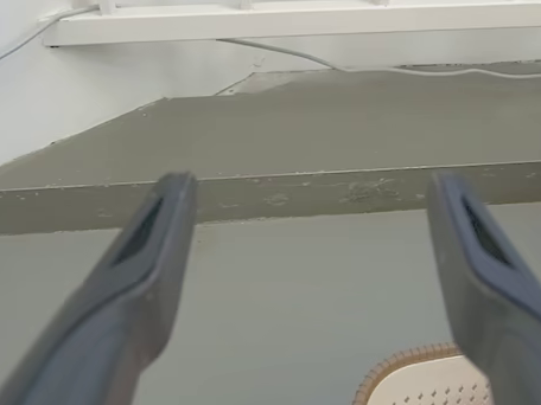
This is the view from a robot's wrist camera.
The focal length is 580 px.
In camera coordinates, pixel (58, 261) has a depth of 31.2 in.
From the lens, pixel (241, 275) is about 29.7 in away.
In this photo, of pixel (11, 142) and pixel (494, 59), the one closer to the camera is pixel (11, 142).
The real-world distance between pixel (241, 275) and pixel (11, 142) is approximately 15.1 in.
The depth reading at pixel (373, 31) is 31.8 in.
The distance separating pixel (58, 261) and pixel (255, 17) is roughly 16.8 in.
